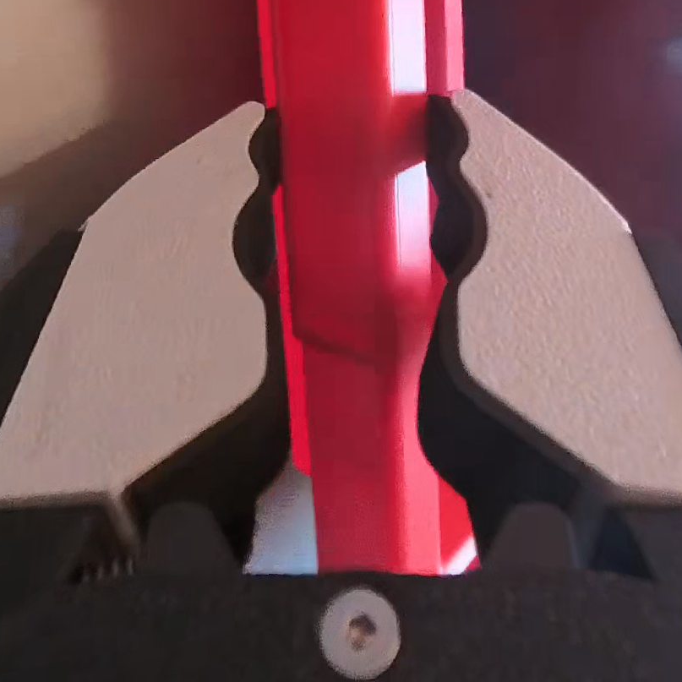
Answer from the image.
Which is nearer in depth, pixel (398,250) or pixel (455,392)? Tell me briefly. -> Pixel (455,392) is in front.
Tell me how far into the scene pixel (359,226) sits, measured from the camera. Use inches. Tell me briefly. -> About 5.0 in from the camera.
Which is nearer to us in this shot, pixel (224,518) or pixel (566,92)? Tell me briefly. -> Pixel (224,518) is the nearer one.
Between pixel (650,154) and pixel (438,390), which is at greater depth? Tell me briefly. -> Pixel (650,154) is farther.
Now find how far pixel (224,518) is from pixel (359,226). Use inches. Tell me briefly. -> About 2.4 in apart.
Give me the direct distance from pixel (455,392) to pixel (398,250). Use inches. Tell me briefly. -> The distance is about 2.2 in.
